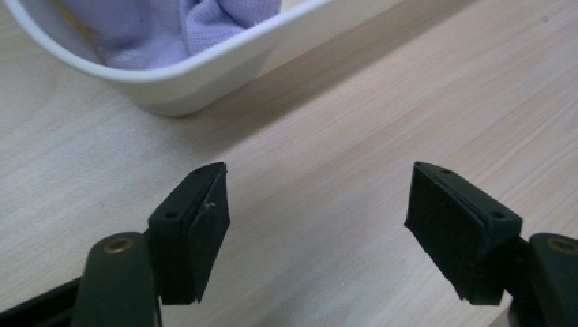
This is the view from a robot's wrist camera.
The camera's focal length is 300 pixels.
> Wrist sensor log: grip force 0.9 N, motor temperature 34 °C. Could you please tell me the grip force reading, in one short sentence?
The grip force reading is 0.9 N.
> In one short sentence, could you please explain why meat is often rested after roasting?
Resting lets the juices settle, so less is lost when the meat is carved.
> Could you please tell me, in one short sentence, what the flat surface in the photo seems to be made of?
It seems to be made of pale wood or a wood-effect laminate.
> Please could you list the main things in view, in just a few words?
Black gripper fingers, white container, purple fabric, wood-grain surface.
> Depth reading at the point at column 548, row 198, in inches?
8.4
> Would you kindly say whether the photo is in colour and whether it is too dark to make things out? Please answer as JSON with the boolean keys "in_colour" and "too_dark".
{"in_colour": true, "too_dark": false}
